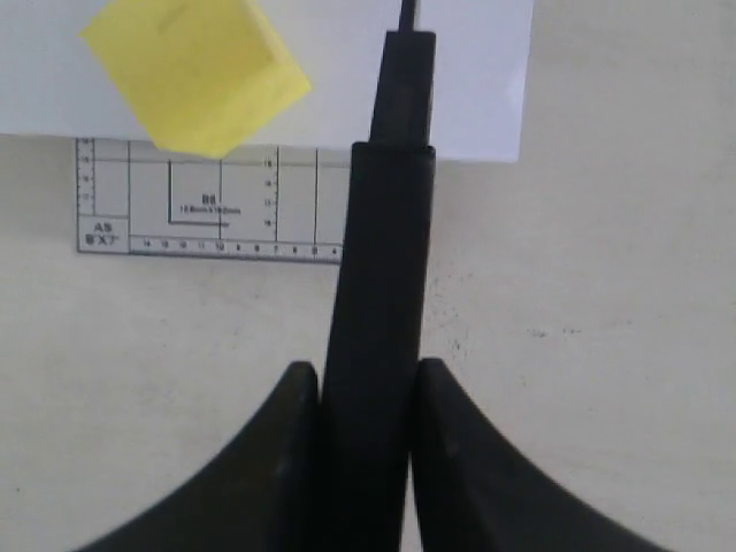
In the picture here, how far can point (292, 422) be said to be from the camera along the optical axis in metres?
0.09

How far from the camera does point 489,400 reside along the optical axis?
31.1cm

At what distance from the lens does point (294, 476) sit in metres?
0.08

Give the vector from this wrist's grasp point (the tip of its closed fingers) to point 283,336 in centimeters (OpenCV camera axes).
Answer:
(-4.8, 1.7, 21.1)

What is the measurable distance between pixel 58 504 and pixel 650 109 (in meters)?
0.42

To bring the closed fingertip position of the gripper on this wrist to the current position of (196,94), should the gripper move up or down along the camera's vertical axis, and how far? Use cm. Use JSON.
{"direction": "up", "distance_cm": 9.4}

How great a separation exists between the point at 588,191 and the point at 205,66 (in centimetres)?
19.4

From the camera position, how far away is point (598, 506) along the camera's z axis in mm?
305

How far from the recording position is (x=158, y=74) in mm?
228

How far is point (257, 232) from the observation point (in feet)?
0.95

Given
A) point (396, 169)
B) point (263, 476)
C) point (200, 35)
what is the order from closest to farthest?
point (263, 476), point (396, 169), point (200, 35)

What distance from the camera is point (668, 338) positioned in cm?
29.0

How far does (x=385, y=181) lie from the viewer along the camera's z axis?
10.5 centimetres

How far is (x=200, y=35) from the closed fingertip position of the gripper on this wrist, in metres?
0.17

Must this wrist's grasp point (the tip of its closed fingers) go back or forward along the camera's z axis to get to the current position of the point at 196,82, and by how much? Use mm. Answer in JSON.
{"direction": "forward", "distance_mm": 105}

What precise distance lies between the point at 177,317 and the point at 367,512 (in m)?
0.28

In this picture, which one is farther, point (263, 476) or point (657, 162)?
point (657, 162)

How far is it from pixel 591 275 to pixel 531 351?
1.99 inches

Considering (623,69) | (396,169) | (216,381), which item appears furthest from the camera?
(216,381)

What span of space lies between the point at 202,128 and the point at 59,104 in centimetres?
11.7

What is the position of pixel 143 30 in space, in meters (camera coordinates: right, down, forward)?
(-0.089, -0.089, 0.228)

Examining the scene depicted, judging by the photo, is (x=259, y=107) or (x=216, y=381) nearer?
(x=259, y=107)

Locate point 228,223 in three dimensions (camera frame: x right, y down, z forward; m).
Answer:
(-0.071, -0.015, 0.291)

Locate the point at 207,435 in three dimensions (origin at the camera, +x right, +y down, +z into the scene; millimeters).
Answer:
(-97, 111, 346)

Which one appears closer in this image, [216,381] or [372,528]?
[372,528]

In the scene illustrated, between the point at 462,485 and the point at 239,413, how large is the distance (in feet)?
0.95

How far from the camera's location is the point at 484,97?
0.26 meters
